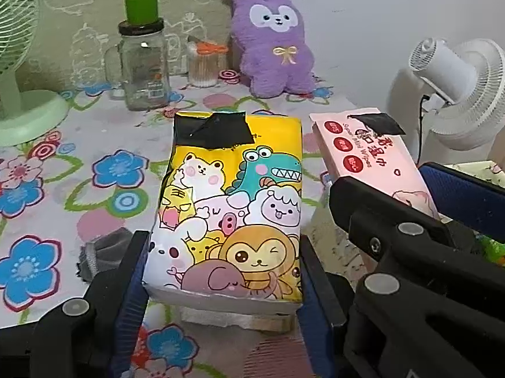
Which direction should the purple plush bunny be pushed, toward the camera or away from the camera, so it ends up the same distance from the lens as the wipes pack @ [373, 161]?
toward the camera
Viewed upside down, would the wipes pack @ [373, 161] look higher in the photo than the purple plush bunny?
yes
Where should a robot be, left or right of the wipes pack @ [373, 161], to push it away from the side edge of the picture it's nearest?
right
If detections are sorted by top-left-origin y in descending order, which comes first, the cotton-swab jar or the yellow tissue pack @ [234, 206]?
the yellow tissue pack
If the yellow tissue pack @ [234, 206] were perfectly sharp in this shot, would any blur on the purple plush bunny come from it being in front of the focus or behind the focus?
behind the focus
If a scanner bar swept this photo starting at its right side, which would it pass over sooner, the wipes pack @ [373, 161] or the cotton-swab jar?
the wipes pack
